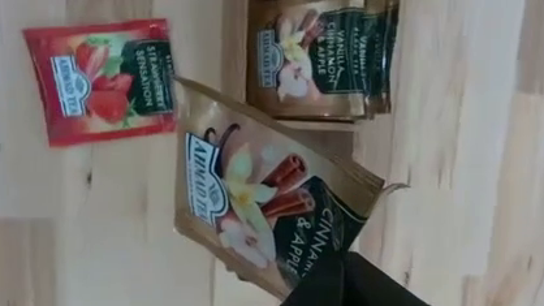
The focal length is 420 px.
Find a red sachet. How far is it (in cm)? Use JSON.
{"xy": [103, 64], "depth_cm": 23.9}
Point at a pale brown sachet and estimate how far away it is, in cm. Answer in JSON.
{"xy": [276, 198], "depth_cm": 11.2}
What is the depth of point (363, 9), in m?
0.218
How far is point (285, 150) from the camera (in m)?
0.107
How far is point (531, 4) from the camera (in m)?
0.314
